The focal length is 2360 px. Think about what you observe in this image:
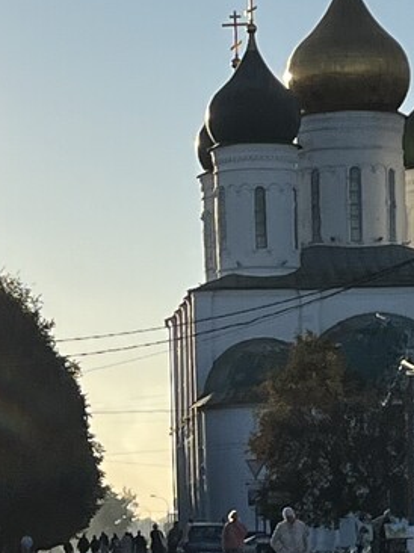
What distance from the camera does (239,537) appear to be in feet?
166

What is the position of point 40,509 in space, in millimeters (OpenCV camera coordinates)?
(-5566, 7785, 78735)

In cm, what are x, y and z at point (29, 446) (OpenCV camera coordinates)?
(-593, 568, 7890)

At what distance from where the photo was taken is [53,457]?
260ft

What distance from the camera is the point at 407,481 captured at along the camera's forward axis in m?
65.8

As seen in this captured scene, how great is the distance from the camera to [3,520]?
78.2 meters

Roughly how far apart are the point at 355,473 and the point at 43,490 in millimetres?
15553

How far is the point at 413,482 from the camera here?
6231 cm

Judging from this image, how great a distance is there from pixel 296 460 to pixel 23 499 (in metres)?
14.4

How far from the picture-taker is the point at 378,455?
6664cm

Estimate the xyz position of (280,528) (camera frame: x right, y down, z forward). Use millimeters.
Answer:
(1080, 3712, 34946)

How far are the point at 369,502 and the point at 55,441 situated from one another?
16.2 m

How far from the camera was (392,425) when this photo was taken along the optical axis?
219 feet

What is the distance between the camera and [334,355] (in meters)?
69.1

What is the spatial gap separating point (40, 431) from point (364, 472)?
16.7 metres

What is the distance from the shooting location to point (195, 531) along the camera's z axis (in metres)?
67.4
